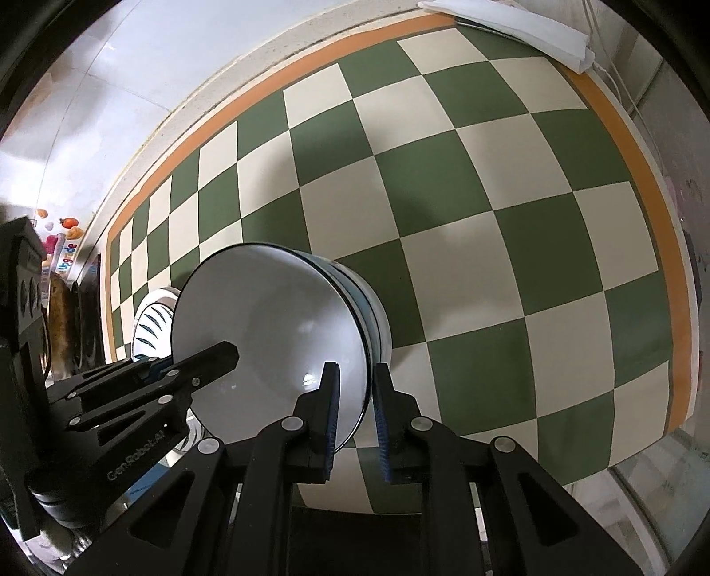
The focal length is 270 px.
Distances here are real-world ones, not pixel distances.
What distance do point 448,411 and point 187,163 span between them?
45.3 centimetres

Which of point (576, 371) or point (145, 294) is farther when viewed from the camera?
point (145, 294)

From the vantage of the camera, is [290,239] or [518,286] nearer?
[518,286]

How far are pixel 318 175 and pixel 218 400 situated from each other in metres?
0.20

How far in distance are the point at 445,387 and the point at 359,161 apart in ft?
0.66

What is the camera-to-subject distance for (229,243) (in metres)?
0.27

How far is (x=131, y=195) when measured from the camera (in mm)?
403

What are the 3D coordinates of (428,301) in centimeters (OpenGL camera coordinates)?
(5.6, -0.2, -19.9)

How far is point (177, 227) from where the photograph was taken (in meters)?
0.32

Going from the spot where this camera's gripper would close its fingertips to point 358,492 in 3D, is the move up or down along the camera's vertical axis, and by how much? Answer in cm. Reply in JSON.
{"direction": "down", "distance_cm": 14.8}

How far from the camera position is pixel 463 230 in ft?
0.62

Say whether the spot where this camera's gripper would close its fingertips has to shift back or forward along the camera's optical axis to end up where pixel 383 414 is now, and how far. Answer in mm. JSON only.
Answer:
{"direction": "back", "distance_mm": 48}

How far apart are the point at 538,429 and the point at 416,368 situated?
0.384ft

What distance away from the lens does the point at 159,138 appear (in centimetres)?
32.2

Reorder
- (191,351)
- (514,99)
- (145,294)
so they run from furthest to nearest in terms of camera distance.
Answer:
(145,294) → (514,99) → (191,351)

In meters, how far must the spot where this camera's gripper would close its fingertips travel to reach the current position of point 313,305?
0.05

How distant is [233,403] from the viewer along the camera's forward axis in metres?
0.15

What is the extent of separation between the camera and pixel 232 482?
0.06m

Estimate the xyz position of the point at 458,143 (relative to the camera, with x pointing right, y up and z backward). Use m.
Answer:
(0.086, 0.129, -0.189)

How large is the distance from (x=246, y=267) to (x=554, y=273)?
20.6cm

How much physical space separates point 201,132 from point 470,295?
42.3 centimetres

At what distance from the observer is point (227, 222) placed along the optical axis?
27.6cm

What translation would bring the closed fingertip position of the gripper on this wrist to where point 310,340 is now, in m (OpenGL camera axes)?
(-0.027, 0.012, -0.032)

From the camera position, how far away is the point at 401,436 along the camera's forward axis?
0.07m

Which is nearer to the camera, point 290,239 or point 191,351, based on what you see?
point 191,351

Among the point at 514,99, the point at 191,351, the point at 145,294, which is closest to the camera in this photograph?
the point at 191,351

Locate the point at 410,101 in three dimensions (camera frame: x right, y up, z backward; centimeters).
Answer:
(5.3, 18.3, -20.2)
